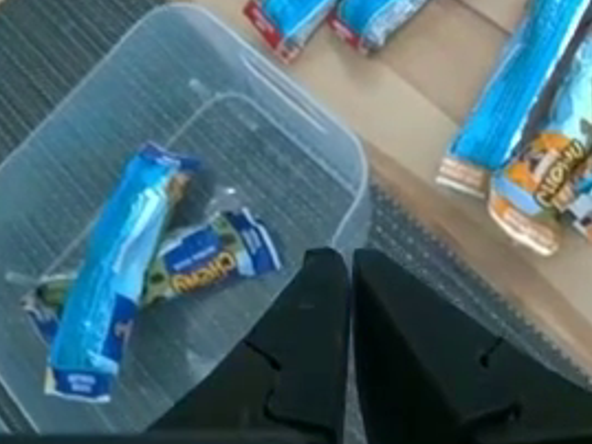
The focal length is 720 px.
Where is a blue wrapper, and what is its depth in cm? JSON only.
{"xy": [104, 300], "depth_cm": 33.5}
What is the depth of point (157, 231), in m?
0.356
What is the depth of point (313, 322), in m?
0.079
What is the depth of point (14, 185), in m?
0.349
